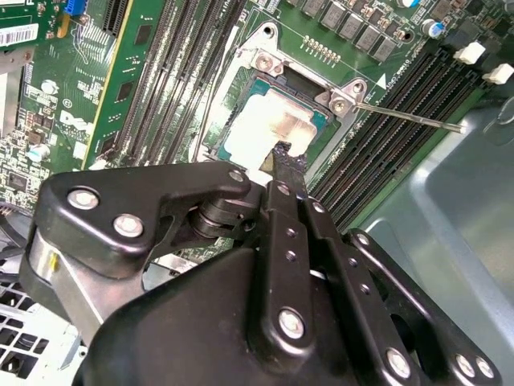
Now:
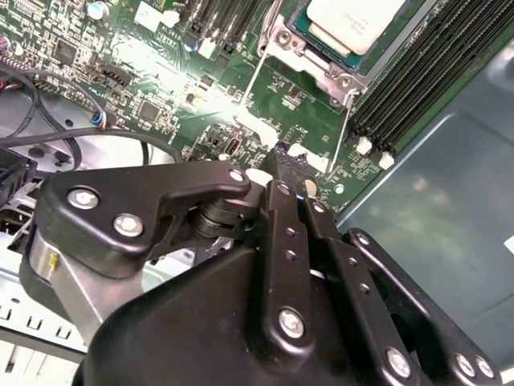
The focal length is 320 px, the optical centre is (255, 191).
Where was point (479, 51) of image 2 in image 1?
[398, 166]
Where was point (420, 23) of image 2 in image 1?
[338, 144]
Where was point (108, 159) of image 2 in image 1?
hidden
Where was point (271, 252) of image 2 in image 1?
on the gripper
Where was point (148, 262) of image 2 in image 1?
hidden
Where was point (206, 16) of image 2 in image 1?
[134, 153]
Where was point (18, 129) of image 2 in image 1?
out of view
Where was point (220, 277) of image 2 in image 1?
on the gripper
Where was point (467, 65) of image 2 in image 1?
[390, 176]
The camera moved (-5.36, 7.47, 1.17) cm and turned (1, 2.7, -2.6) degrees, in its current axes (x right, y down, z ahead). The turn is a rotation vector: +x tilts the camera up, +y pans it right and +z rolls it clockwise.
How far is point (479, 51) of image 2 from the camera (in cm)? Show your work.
Same point in image 1: (398, 166)
Lens distortion: small
Corrected for the turn = (398, 166) rotated by (-1, -2.7, 2.6) degrees = (381, 178)
Shift in y = 178 − 51 = 127 px
Pixels from centre = 178 − 191 = -13 px
Depth = (focal length × move down − pixels from centre × move ahead) / shift = (320 × 7.47 − (-13) × 1.17) / 127 = (2390.4 − (-15.21)) / 127 = 2405.61 / 127 = 18.9 cm
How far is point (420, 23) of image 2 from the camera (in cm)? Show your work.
Same point in image 1: (338, 144)
Lens distortion: small
Corrected for the turn = (338, 144) rotated by (-1, -2.7, 2.6) degrees = (324, 154)
Shift in y = 154 − 23 = 131 px
Pixels from centre = 154 − 191 = -37 px
Depth = (focal length × move down − pixels from centre × move ahead) / shift = (320 × 7.47 − (-37) × 1.17) / 131 = (2390.4 − (-43.29)) / 131 = 2433.69 / 131 = 18.6 cm
